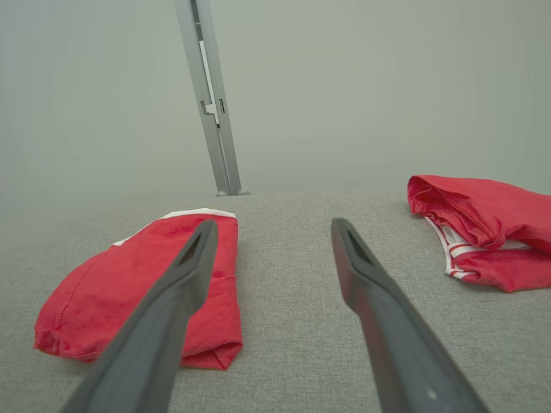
From the camera's point of view, how much farther is the point at (210, 38) than the point at (254, 248) (cm)?
Close to 32.5 cm.
Which is the far one, the point at (332, 140) or the point at (198, 257)?
The point at (332, 140) is farther.
So how far is the point at (198, 257) from the point at (455, 110) (cm)?
My estimate is 80.9 cm.
Tell me the distance between the point at (210, 38) and the point at (254, 248). Measure in cm.
Straight line: 57.2 cm.
Is the point at (267, 79) more than 30 cm from where the picture was taken? Answer yes or no.
Yes
Camera-to-point at (369, 284) range (cm)?
It's 7.9 cm away.
